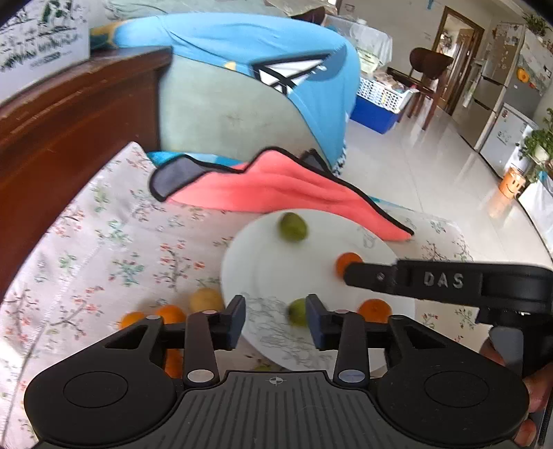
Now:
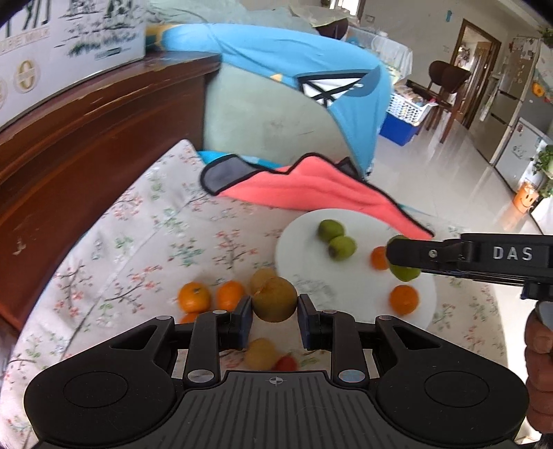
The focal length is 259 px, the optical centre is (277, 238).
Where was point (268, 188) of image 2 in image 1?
[221, 189]
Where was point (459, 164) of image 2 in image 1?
[442, 151]
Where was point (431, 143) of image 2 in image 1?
[413, 131]
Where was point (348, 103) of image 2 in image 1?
[311, 88]
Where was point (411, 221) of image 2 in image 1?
[386, 219]
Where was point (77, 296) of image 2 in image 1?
[25, 321]
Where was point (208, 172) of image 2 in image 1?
[158, 175]
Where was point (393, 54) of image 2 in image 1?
[372, 41]
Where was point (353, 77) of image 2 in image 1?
[314, 59]
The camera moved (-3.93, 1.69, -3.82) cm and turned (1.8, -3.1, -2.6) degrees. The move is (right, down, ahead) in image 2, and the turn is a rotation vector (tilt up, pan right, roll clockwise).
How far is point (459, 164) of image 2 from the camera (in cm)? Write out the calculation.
In image 1: (442, 151)
Lens distortion: too large to triangulate
Depth ≈ 174.7 cm
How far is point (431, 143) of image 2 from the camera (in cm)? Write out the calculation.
In image 1: (413, 131)
Lens distortion: too large to triangulate
Depth ≈ 189.9 cm
